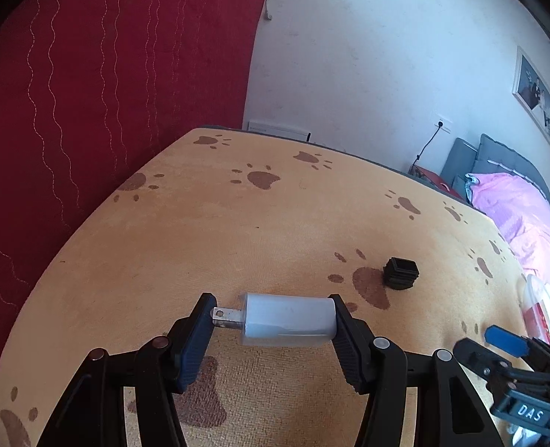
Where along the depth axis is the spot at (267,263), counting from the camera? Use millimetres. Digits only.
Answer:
177
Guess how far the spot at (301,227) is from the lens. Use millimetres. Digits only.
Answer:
219
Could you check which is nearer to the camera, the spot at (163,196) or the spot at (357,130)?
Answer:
spot at (163,196)
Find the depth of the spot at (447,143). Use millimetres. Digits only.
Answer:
1307
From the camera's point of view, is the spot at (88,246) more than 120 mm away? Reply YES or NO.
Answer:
YES
